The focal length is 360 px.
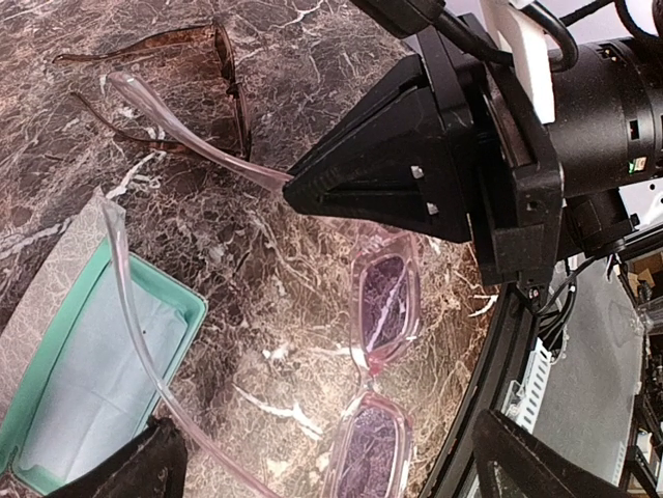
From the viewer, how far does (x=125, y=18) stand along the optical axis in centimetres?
26.2

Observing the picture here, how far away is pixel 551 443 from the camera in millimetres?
324

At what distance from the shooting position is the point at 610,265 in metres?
0.54

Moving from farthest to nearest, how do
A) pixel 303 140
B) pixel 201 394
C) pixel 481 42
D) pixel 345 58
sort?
pixel 345 58 → pixel 303 140 → pixel 201 394 → pixel 481 42

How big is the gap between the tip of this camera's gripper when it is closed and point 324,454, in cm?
15.7

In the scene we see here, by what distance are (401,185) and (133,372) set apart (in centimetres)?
18.3

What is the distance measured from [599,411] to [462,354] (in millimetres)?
347

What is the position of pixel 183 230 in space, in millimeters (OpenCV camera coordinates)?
(-95, -13, 232)

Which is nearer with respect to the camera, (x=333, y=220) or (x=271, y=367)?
(x=271, y=367)

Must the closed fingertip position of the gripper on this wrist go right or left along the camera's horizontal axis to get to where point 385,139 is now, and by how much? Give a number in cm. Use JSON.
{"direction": "right", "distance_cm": 1.8}

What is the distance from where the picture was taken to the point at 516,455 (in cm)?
7.0

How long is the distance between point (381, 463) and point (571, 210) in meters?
0.33

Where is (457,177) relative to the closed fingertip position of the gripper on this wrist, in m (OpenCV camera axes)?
(0.042, -0.078, 0.018)

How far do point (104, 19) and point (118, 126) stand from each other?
0.14 meters

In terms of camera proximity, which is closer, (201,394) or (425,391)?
(201,394)

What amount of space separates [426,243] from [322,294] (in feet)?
0.41

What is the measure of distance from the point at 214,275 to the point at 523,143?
0.663 ft

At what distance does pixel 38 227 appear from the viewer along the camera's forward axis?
18.4cm

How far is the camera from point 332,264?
10.86 inches

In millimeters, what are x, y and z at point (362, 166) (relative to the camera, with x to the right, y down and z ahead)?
(14, -30, 123)

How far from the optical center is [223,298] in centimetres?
23.0

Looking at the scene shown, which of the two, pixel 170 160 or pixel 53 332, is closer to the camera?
pixel 53 332

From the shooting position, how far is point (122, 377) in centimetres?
18.1

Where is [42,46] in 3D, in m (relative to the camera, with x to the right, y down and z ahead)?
(-0.254, -0.185, 0.215)

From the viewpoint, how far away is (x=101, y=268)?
17.2 cm

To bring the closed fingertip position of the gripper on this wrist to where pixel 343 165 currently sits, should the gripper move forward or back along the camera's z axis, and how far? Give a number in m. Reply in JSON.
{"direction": "forward", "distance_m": 0.034}

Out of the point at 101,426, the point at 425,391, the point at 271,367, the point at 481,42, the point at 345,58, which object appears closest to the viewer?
the point at 481,42
